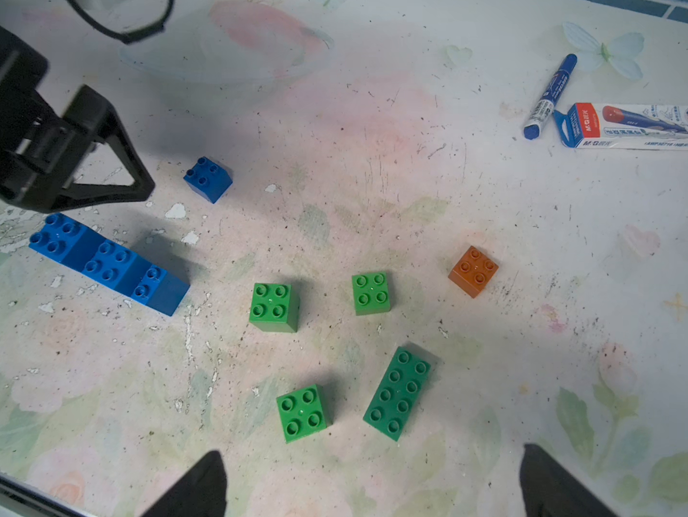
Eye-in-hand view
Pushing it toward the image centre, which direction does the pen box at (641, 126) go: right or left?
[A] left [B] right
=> A
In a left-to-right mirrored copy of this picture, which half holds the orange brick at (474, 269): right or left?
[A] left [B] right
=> A
